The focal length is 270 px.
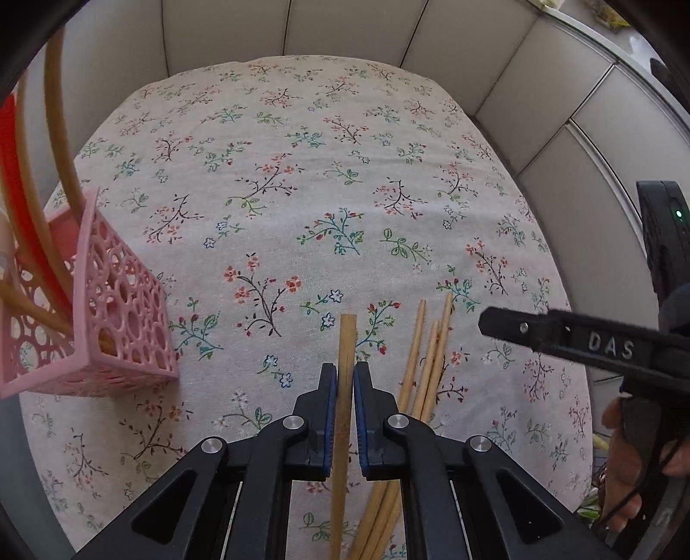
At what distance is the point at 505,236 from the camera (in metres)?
0.25

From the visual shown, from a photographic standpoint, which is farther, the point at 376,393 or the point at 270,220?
the point at 270,220

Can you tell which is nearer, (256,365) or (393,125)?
(256,365)

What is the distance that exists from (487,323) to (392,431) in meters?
0.11

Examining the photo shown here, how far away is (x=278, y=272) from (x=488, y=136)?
1.13 meters

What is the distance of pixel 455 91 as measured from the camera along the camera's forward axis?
0.74m

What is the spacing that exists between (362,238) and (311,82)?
284 millimetres

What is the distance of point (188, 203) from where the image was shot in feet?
0.61

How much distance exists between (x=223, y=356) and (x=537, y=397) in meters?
0.27

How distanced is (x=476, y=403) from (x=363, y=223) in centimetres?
17.0

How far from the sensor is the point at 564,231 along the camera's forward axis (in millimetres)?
600

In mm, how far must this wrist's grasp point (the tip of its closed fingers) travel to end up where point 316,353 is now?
42

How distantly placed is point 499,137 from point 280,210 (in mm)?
1044

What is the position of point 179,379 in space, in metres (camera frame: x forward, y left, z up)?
(0.142, 0.108, -0.049)

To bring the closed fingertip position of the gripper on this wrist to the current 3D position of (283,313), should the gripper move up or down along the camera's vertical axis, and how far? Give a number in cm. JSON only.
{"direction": "up", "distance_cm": 2.8}

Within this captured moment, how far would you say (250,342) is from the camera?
0.528 ft

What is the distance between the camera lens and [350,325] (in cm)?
13.6

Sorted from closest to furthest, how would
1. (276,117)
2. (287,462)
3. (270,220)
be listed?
(287,462)
(270,220)
(276,117)

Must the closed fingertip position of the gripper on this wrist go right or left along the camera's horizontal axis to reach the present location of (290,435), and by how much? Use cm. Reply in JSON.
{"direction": "left", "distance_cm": 1.7}

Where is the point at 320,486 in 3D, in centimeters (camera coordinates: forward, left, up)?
(14.0, 1.7, -11.7)

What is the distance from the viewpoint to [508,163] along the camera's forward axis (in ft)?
2.52

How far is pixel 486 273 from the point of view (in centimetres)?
22.3

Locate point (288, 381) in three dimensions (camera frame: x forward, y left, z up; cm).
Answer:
(15.8, 3.6, -4.9)

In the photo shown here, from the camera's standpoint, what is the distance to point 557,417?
192 millimetres

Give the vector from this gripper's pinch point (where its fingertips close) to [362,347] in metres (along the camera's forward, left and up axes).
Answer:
(0.045, -0.010, 0.005)

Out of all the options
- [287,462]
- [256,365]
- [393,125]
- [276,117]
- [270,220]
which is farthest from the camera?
[393,125]

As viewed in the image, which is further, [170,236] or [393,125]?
[393,125]
